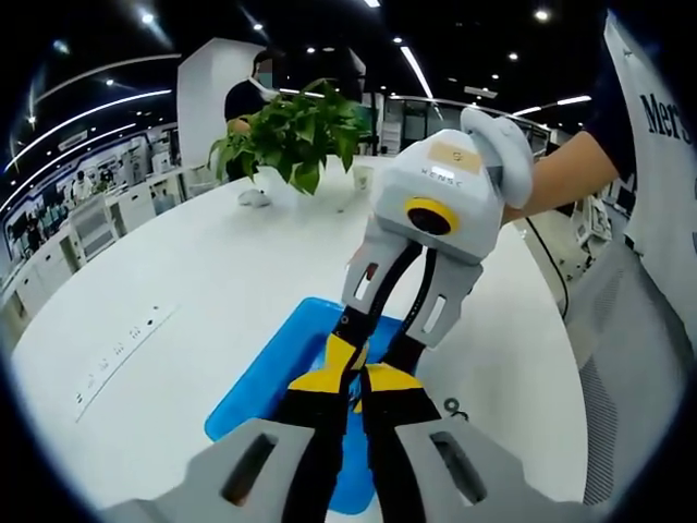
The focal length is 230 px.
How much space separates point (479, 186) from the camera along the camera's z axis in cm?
8.3

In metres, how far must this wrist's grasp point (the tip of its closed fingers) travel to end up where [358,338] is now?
0.032

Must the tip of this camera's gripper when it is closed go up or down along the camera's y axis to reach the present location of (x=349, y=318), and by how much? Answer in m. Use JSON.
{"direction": "up", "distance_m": 0.021}

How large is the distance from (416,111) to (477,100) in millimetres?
1741

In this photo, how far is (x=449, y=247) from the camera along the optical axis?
13.1 centimetres

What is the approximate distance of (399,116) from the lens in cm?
517.5

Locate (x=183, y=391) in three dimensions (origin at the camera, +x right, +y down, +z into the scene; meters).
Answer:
(-0.181, 0.137, 0.166)

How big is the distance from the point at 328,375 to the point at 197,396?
0.184 meters

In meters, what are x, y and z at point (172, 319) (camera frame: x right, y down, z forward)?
(-0.260, 0.082, 0.249)

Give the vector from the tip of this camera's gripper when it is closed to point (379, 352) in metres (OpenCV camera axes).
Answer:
(0.024, 0.034, 0.109)

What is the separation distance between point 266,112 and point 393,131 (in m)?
6.078

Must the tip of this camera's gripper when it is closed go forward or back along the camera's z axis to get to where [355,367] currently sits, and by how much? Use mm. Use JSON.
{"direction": "forward", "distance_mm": 32}

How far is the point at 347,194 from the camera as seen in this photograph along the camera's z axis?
71.0cm

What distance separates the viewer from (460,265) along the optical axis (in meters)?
0.138

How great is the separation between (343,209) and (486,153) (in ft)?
1.686

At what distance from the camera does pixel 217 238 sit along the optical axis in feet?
1.520

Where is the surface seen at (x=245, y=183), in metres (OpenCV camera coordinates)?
(-0.491, -0.363, 0.925)

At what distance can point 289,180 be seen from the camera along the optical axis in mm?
470

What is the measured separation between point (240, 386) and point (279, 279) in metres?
0.211

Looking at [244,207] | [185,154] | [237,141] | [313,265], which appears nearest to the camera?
[313,265]

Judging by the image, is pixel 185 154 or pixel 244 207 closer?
pixel 244 207

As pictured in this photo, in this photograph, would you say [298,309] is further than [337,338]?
Yes

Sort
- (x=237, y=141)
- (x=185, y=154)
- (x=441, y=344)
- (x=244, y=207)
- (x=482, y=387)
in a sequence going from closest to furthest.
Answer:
(x=482, y=387) < (x=441, y=344) < (x=237, y=141) < (x=244, y=207) < (x=185, y=154)

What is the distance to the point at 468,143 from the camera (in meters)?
0.093

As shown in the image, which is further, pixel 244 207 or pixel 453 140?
pixel 244 207

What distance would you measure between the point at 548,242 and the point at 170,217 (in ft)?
12.051

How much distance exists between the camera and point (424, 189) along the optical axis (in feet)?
0.304
